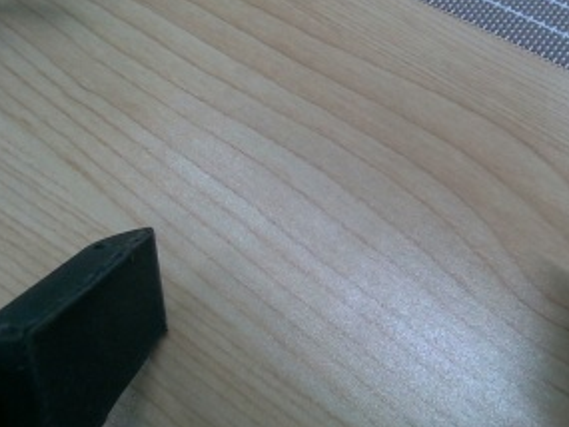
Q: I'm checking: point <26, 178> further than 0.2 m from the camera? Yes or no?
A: no
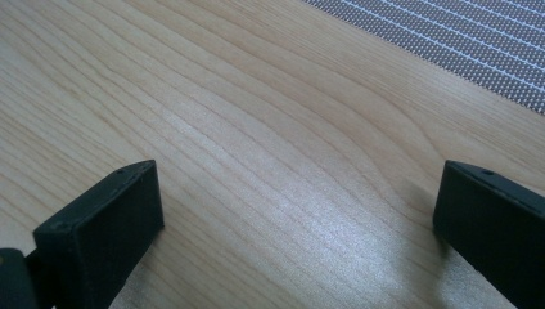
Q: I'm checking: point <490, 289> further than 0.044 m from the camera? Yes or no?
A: yes
